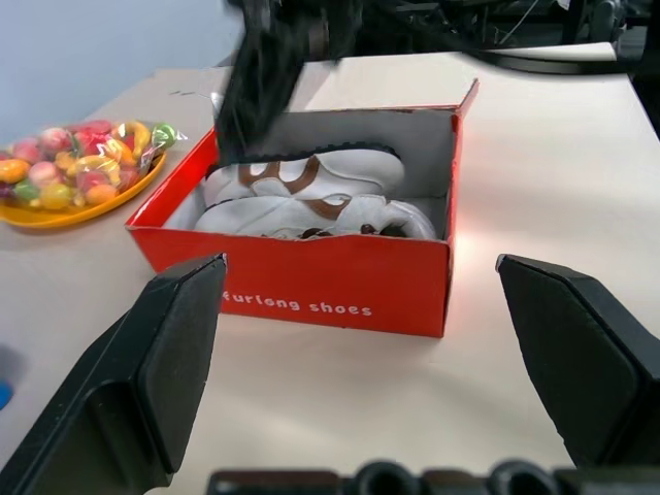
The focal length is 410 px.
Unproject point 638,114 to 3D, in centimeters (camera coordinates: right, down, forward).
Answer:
(32.3, -13.9, 41.3)

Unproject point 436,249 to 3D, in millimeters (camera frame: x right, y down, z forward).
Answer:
(53, 0, 198)

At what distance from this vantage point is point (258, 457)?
0.705ft

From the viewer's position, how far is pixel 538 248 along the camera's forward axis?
294 mm

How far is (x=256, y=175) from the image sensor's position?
0.30 m

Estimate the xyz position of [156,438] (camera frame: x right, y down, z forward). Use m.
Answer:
(-0.027, 0.030, 0.064)

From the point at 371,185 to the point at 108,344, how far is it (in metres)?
0.26

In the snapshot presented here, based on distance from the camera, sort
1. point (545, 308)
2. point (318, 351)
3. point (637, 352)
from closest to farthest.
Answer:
point (637, 352) < point (545, 308) < point (318, 351)

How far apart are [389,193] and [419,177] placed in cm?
3.3

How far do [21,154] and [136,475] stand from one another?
0.49m

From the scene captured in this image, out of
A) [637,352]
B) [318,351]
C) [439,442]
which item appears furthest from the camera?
[318,351]

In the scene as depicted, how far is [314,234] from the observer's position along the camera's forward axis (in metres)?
0.25

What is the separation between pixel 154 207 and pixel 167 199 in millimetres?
14

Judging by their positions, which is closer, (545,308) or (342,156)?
(545,308)

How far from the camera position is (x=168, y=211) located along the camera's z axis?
290 mm

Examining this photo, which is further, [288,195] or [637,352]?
[288,195]

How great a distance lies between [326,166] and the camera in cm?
30.6

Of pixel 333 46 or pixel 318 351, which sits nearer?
pixel 333 46

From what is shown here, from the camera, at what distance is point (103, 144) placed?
1.404ft

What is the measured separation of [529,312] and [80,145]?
18.59 inches

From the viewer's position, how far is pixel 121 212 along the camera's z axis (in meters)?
0.41

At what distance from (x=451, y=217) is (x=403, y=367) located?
3.63 inches

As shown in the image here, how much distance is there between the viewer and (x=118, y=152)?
16.86 inches
